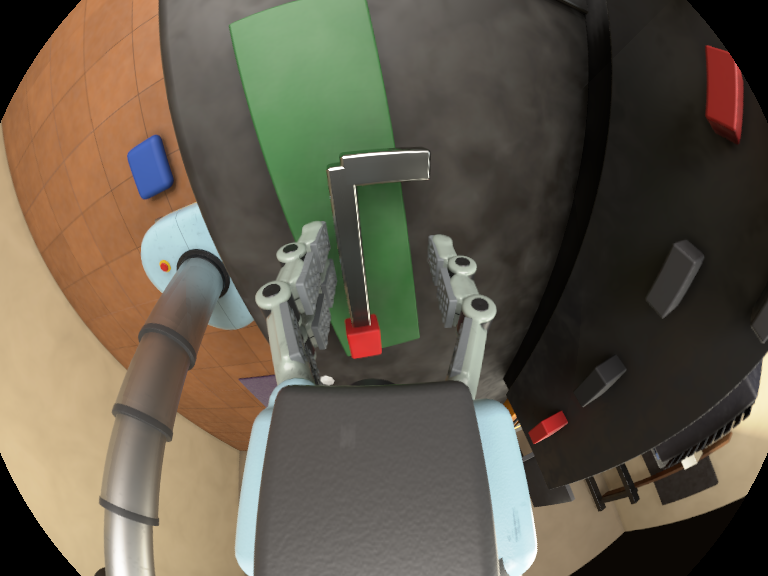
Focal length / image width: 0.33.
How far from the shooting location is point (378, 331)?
0.175 metres

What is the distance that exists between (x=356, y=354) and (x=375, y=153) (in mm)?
140

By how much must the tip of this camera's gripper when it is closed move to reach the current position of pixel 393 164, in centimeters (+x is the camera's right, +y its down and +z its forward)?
(0.7, -4.2, -3.3)

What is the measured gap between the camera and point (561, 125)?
147mm

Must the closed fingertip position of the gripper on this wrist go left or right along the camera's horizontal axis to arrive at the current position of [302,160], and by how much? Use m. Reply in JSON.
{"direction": "left", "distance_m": 0.047}

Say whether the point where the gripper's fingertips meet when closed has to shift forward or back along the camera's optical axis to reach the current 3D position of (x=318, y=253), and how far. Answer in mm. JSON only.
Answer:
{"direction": "back", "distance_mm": 24}

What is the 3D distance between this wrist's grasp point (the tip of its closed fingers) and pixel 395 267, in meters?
0.054

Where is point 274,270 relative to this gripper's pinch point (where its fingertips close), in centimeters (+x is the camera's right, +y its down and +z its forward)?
(-8.6, 0.4, 4.5)

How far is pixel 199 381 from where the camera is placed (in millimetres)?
1393

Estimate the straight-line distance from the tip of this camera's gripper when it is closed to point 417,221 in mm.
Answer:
62

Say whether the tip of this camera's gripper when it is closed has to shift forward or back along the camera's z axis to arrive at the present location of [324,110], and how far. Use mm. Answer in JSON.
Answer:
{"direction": "back", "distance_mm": 29}

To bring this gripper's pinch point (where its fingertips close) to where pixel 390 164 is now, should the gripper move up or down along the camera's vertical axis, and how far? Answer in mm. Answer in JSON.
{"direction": "up", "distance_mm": 41}

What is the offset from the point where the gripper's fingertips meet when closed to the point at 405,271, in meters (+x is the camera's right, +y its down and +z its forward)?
(0.020, 0.005, 0.057)

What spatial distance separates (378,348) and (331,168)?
0.429ft

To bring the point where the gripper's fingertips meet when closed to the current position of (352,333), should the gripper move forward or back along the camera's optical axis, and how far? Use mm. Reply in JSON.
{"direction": "forward", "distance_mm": 28}

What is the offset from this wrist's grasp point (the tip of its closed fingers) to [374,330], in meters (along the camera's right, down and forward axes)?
(-0.004, 0.048, 0.030)

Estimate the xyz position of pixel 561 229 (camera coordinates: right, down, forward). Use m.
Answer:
(0.192, -0.063, 0.220)

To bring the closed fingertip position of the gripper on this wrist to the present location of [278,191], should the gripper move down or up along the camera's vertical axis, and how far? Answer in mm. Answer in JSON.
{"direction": "up", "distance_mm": 43}

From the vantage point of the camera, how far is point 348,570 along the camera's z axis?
0.016 m
